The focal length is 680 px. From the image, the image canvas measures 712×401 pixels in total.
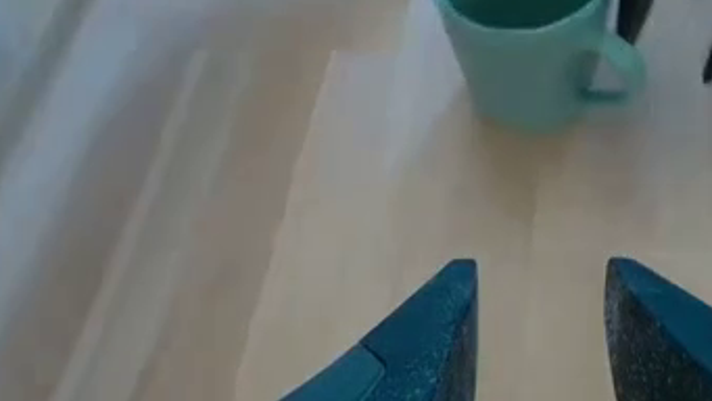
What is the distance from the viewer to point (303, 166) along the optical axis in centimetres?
40.8

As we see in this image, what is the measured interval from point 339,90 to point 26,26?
18.1 cm

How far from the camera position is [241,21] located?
474 mm

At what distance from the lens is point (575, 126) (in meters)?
0.371

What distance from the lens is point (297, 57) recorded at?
44.7 cm

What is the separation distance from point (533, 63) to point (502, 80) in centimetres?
2.3

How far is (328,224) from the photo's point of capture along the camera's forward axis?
1.267 feet

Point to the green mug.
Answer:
[527,51]

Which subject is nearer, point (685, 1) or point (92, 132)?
point (685, 1)

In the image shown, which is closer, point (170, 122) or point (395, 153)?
point (395, 153)

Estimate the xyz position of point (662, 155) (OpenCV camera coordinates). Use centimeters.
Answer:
(16.8, -2.4, 34.8)

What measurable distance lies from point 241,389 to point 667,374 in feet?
1.003

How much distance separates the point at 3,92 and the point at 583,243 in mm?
264

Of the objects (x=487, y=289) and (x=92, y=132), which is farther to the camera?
(x=92, y=132)

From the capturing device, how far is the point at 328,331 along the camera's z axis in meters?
0.358

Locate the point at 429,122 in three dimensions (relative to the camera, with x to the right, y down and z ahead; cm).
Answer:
(4.4, -4.6, 39.9)

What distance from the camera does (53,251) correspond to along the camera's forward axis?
16.78 inches

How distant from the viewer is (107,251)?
1.365ft
